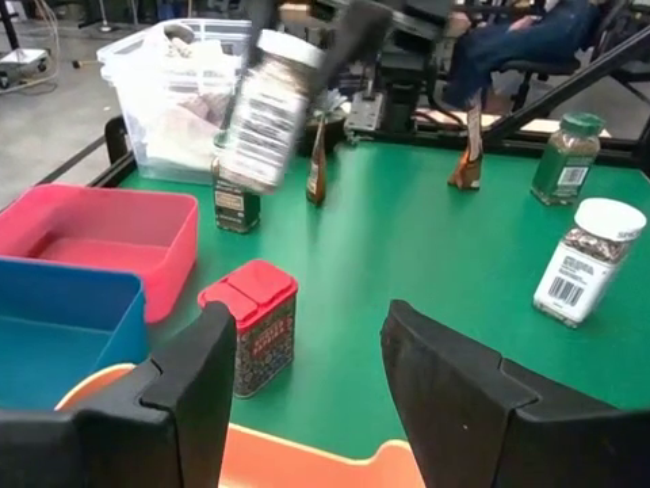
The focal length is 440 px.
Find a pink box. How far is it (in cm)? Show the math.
Location: (92, 228)
Opposite edges: (17, 200), (191, 267)
Size in pixels = √((191 - 17)² + (267 - 200)²) = 186 px
Real size ≈ 20.1 cm
Distance = focal length · real size / size in pixels = 440 · 20.1 / 186 = 47.5 cm
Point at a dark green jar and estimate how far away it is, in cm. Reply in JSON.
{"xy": [570, 153], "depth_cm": 53.9}
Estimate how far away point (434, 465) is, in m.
0.080
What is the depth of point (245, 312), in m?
0.305
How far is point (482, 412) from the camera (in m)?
0.064
